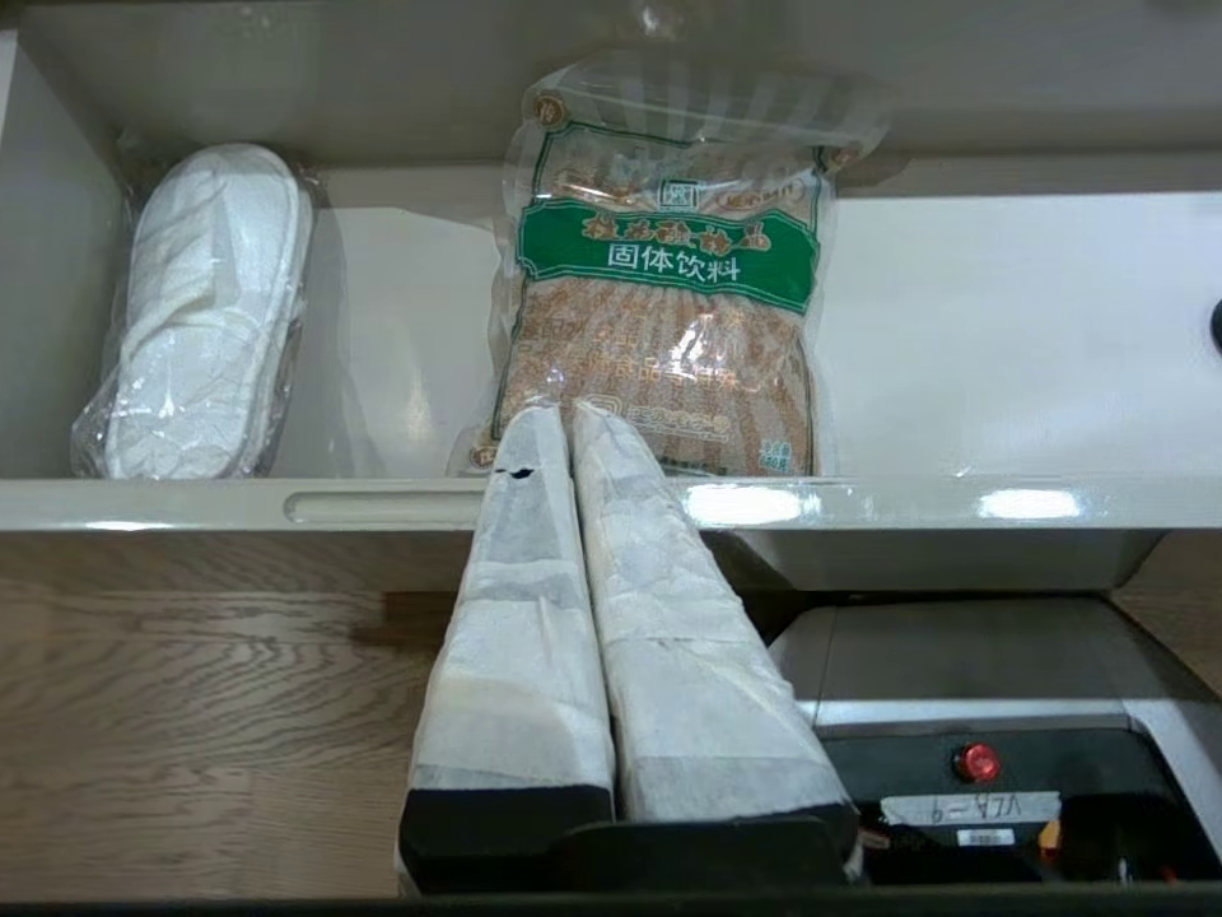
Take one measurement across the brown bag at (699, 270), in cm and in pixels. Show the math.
Physical span ≈ 21.1 cm
Edges: (501, 246), (818, 285)
Span in the image = √((818 − 501)² + (285 − 246)²) = 319 px
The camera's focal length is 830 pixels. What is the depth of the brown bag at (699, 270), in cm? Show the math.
Depth = focal length × physical span ÷ span in the image = 830 × 21.1 ÷ 319 = 54.9 cm
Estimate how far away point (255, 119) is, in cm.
54.2
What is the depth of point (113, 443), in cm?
45.4
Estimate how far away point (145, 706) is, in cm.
89.4
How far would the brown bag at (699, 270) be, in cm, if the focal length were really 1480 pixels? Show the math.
Depth = focal length × physical span ÷ span in the image = 1480 × 21.1 ÷ 319 = 97.9 cm
